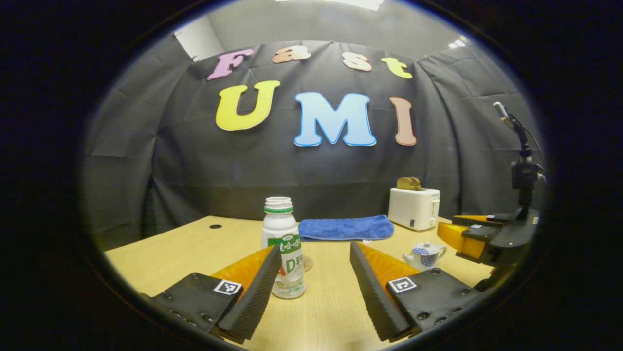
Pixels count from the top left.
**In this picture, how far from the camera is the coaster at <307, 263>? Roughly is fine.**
approx. 31 cm

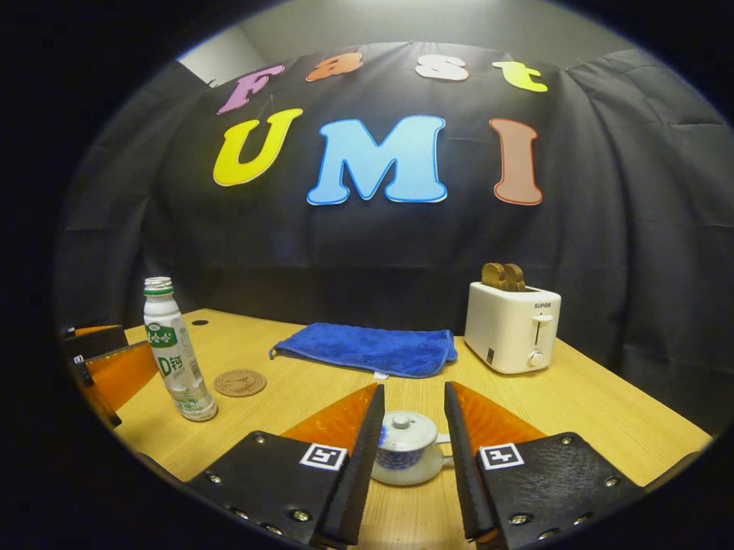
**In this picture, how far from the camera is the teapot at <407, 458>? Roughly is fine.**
approx. 13 cm

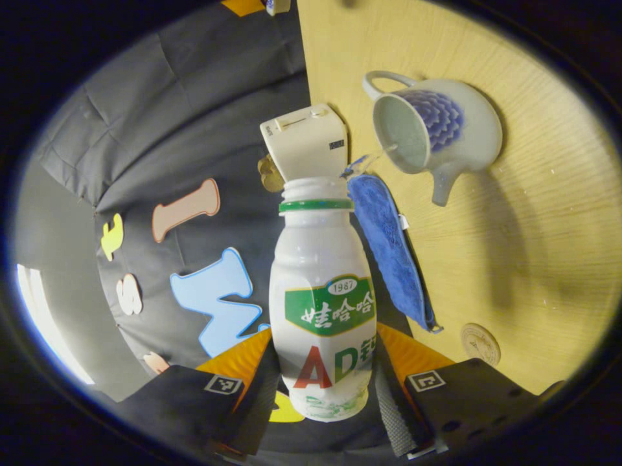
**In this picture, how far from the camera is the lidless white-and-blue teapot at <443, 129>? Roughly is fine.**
approx. 7 cm

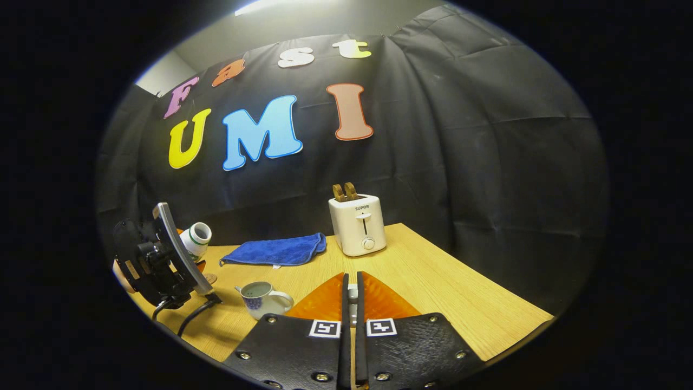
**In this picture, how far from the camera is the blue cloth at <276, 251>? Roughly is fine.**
approx. 47 cm

